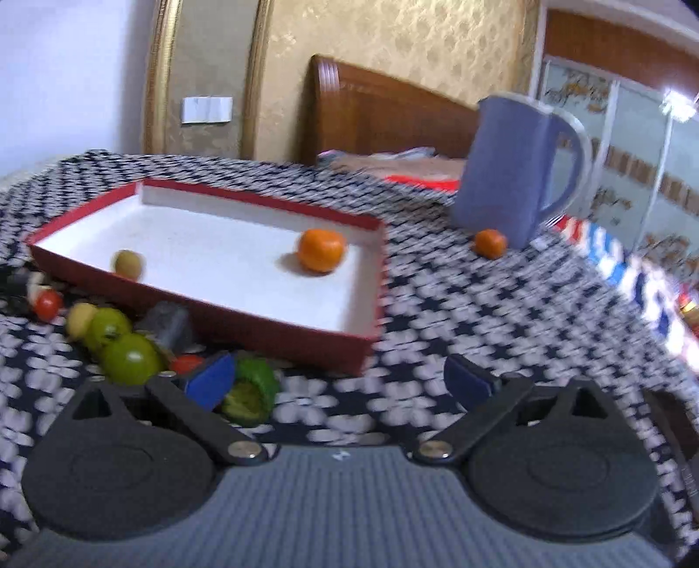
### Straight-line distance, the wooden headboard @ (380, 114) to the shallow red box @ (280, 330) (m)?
approx. 1.426 m

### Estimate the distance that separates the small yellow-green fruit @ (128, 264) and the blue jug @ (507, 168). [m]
approx. 0.486 m

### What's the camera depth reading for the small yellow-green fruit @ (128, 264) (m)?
approx. 0.220 m

